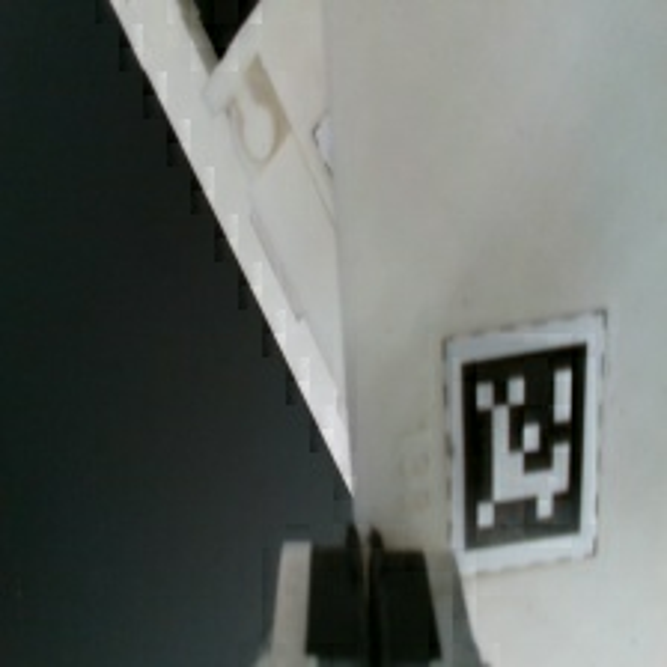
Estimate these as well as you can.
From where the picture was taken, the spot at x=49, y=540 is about 264 mm away.
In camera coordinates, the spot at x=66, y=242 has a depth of 233 mm.
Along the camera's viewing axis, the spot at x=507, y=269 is 66 mm out.
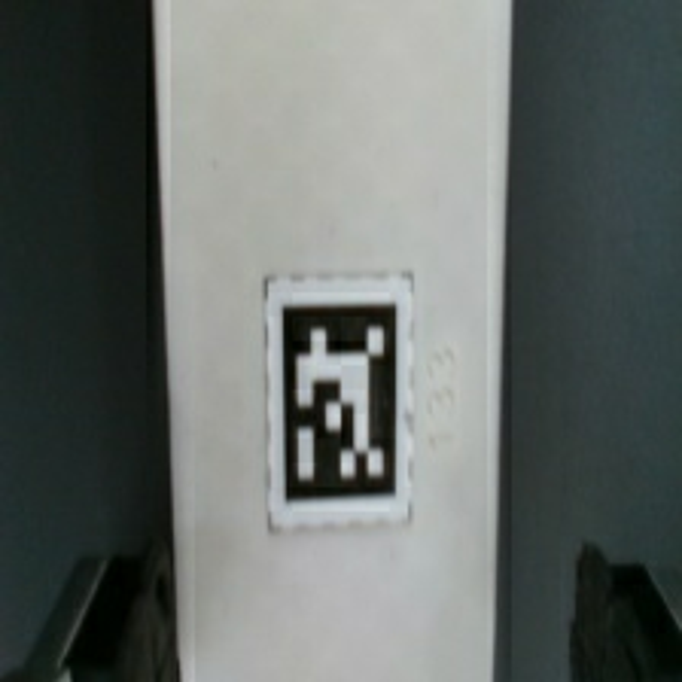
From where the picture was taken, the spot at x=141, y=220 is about 108 mm away.
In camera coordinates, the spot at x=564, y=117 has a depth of 114 mm.
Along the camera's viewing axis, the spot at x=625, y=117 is 116 mm out.
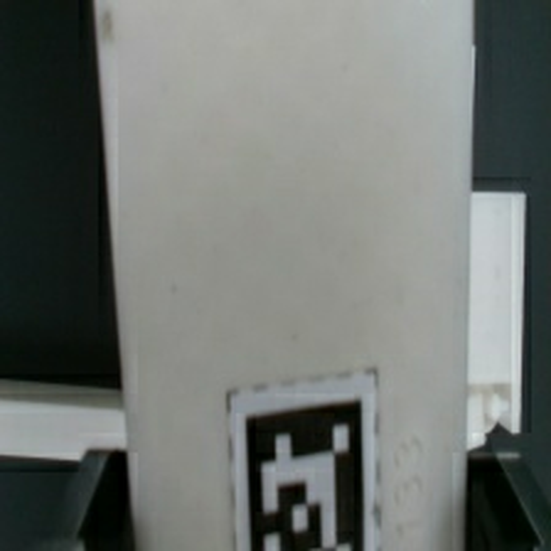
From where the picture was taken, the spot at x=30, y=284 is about 278 mm away.
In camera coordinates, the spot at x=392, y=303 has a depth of 70 mm.
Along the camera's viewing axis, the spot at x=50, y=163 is 276 mm out.
